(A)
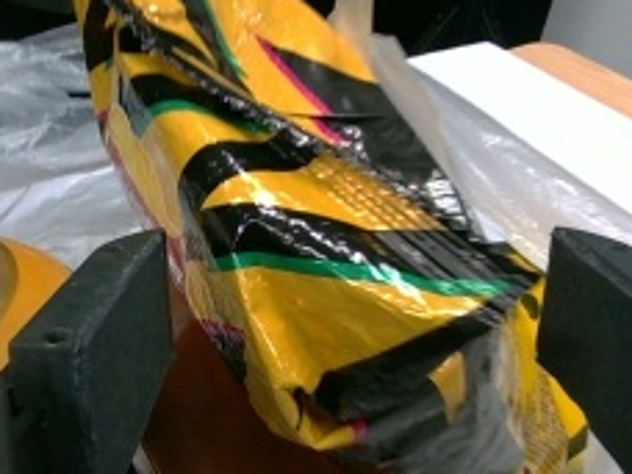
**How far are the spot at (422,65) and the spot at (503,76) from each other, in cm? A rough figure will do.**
6

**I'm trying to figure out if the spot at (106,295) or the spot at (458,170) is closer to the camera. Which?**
spot at (106,295)

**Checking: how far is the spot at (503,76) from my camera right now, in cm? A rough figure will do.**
48

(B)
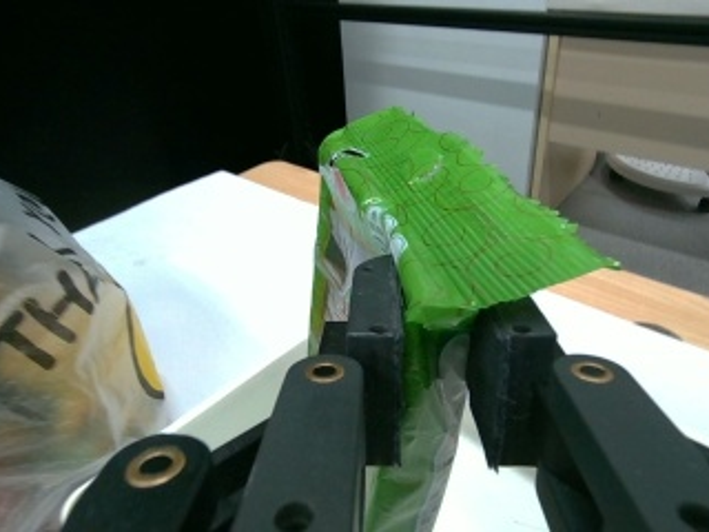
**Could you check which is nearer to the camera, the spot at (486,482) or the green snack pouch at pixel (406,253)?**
green snack pouch at pixel (406,253)

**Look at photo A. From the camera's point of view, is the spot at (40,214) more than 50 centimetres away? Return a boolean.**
False

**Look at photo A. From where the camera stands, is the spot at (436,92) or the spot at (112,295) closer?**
spot at (112,295)

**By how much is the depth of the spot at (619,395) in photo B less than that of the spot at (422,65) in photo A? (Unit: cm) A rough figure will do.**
43

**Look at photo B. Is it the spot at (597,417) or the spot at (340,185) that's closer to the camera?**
spot at (597,417)

